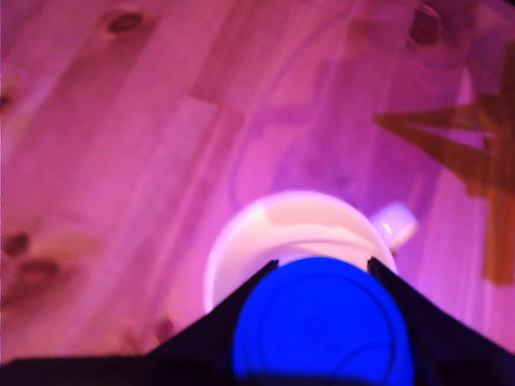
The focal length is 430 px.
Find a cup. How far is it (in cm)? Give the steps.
Pixel: (290, 226)
Endpoints: (208, 259), (413, 216)
Span in pixels = √((413 - 208)² + (259 - 216)²) = 209 px
Physical span ≈ 9.8 cm
Depth = focal length × physical span / span in pixels = 430 × 9.8 / 209 = 20.2 cm
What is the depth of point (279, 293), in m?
0.084
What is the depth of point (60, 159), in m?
0.287
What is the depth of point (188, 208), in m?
0.275
